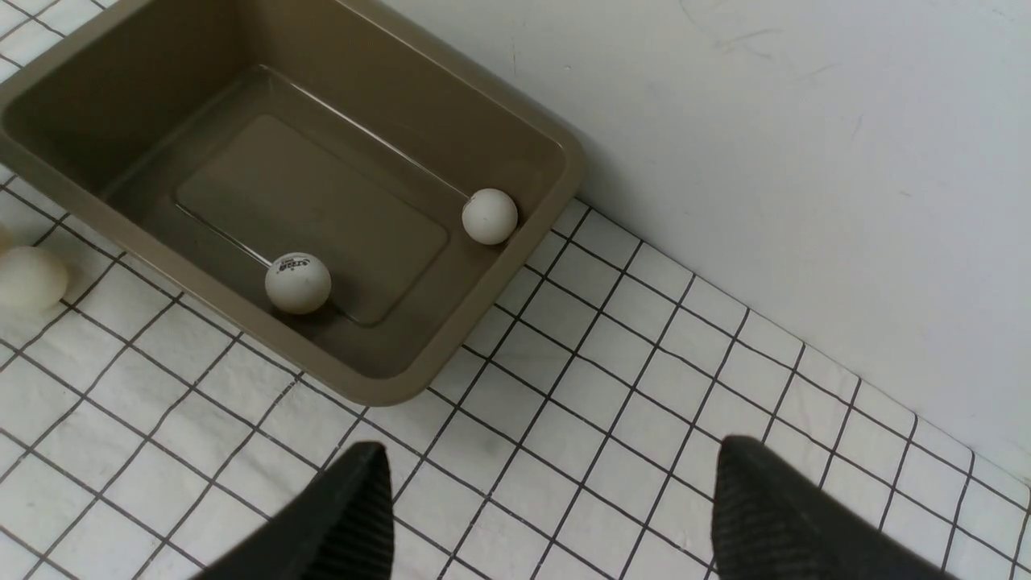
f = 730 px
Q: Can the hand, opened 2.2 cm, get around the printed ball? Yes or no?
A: No
